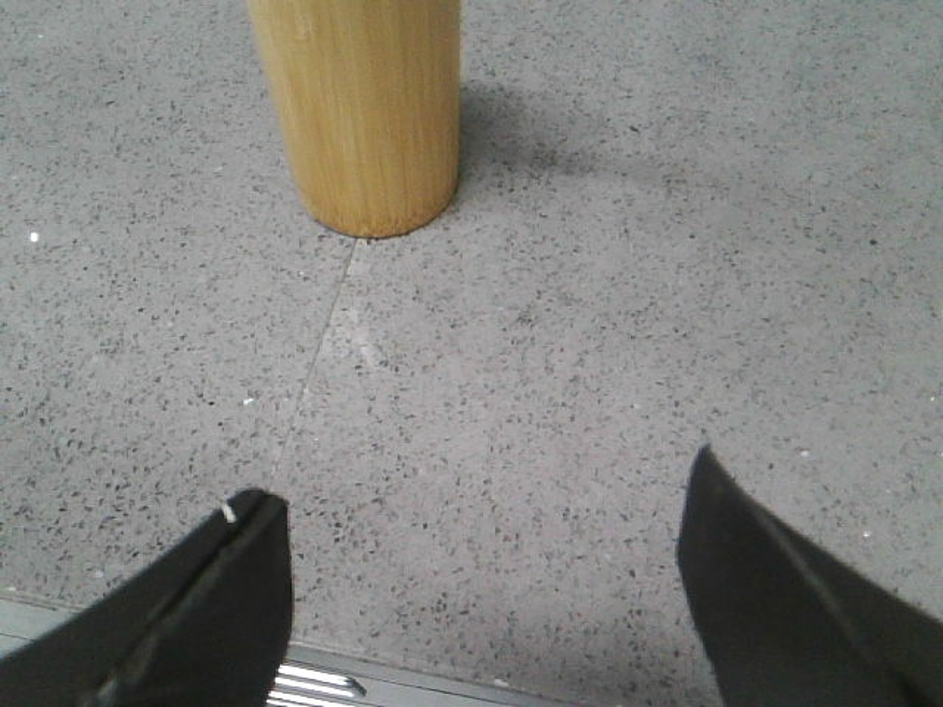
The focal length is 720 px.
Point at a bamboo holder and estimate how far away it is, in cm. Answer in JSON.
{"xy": [361, 72], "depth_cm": 26.4}
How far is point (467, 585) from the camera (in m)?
0.256
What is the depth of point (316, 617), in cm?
25.0
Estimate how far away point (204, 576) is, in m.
0.086
